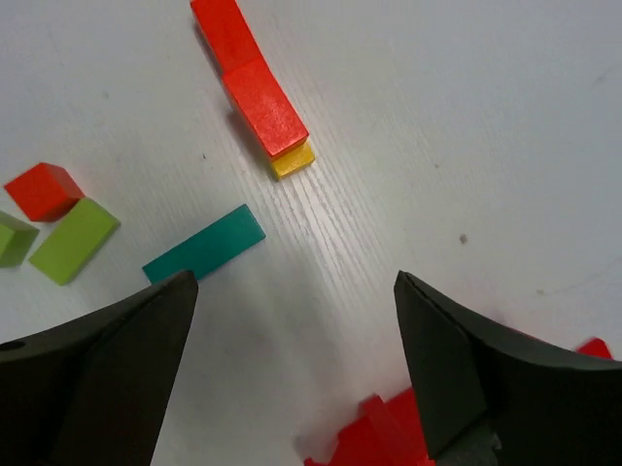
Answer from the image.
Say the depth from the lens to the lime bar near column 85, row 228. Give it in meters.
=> 0.22m.
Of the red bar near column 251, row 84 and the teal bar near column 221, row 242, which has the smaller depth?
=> The red bar.
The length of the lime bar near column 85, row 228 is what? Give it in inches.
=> 2in.
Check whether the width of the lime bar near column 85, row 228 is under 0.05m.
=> Yes.
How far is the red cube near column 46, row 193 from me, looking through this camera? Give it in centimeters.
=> 21cm.
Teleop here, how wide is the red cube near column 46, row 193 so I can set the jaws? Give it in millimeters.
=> 32mm.
